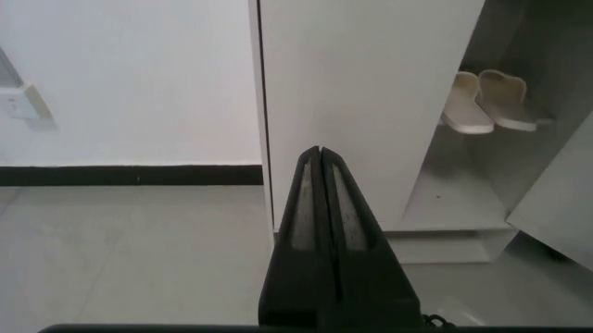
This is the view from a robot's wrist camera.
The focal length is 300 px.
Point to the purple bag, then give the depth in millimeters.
I don't see a purple bag.
What distance separates the white slippers from the camera? Give it in millimeters. Roughly is fine.
Maybe 514 millimeters.
